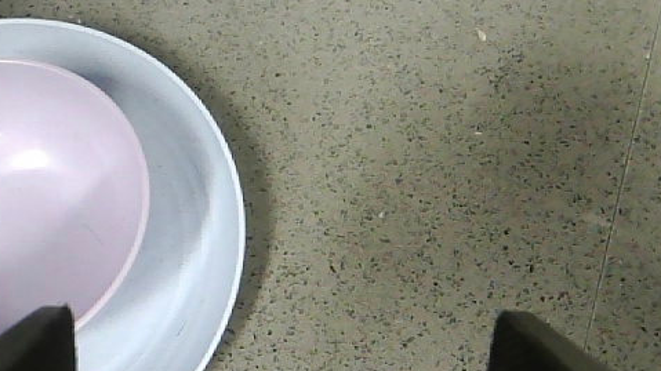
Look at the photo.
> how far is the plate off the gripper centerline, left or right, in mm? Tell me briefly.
62 mm left, approximately.
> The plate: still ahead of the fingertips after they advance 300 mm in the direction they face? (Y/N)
N.
